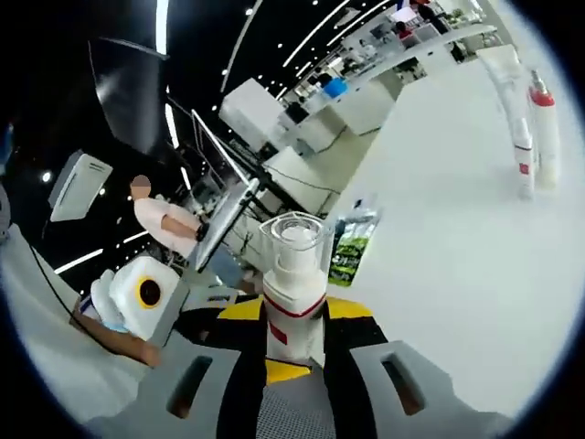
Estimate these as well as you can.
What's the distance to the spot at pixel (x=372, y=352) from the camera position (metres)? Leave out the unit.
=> 0.05
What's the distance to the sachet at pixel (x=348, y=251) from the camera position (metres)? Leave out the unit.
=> 0.34
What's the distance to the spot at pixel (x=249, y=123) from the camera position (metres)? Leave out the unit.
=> 4.15
